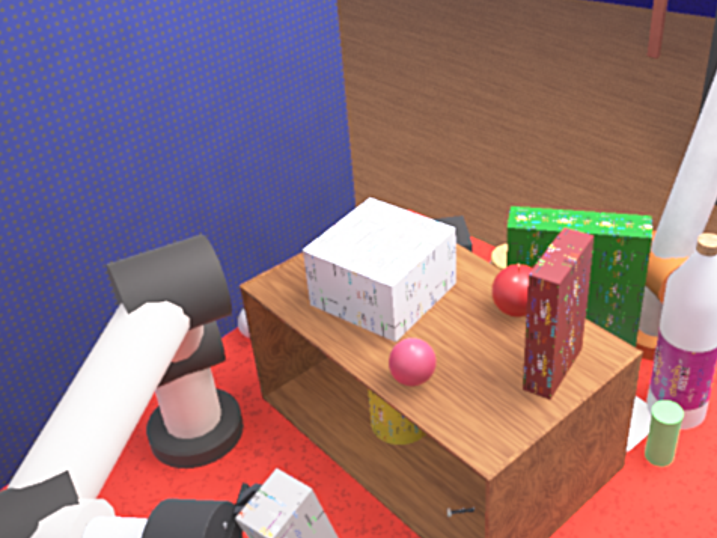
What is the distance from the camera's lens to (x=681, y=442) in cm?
121.0

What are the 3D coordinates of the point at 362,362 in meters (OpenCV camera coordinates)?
(0.006, 0.115, 1.083)

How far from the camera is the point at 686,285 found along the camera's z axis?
1096 millimetres

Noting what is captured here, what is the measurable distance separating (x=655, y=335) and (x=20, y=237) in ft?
3.175

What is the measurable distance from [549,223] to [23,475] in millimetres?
696

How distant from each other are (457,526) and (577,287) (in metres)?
0.378

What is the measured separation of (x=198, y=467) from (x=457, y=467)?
1.194ft

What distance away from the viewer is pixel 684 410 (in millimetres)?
1204

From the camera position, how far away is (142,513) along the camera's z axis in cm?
121.0

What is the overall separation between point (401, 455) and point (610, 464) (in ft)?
0.960

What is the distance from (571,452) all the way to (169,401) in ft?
1.786

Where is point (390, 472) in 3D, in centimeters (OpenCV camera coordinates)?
(4.6, 28.2, 121.4)

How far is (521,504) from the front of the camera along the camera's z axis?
1.004 metres

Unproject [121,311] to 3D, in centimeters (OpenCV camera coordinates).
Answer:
(-25.4, 4.5, 98.2)

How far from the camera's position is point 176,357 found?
1145 mm

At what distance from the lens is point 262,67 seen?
153.6cm

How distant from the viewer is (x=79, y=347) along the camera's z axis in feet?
4.859

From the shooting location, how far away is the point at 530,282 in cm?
91.8
